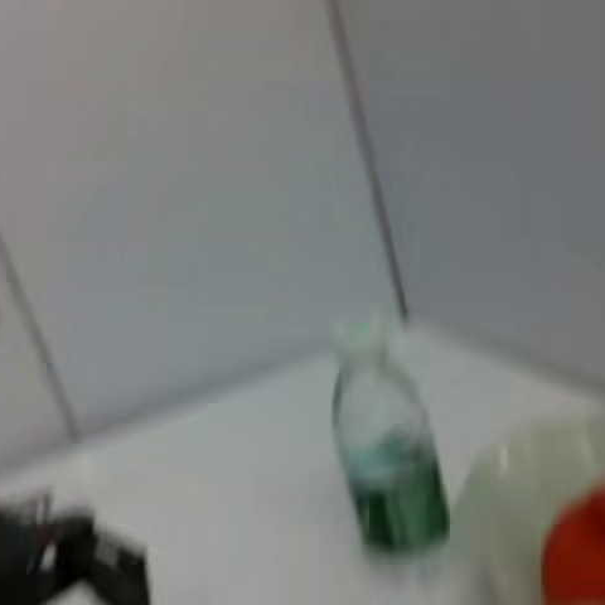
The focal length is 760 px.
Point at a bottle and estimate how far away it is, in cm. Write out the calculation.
Pixel: (387, 453)
Edge pixels: (338, 452), (431, 427)
Span in pixels = √((431 − 338)² + (452 − 427)²) = 96 px
Real span ≈ 5.8 cm
Depth = focal length × real span ÷ span in pixels = 760 × 5.8 ÷ 96 = 45.9 cm
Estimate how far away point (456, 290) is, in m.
0.810
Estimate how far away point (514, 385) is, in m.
0.708
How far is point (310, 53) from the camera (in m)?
0.817
